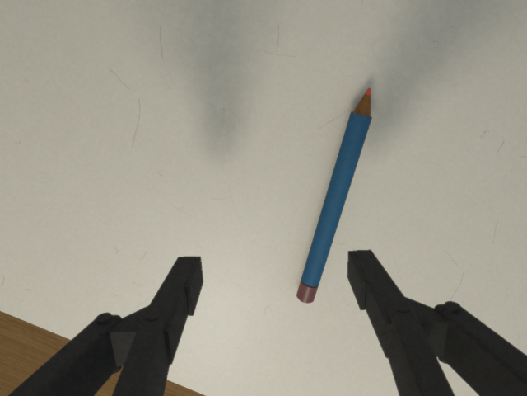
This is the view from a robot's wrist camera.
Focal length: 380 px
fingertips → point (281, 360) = 11.0 centimeters
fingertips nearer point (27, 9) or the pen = the pen
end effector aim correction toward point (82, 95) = left 9.4 centimeters / up 6.7 centimeters
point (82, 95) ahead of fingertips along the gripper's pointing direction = 4.9 centimeters
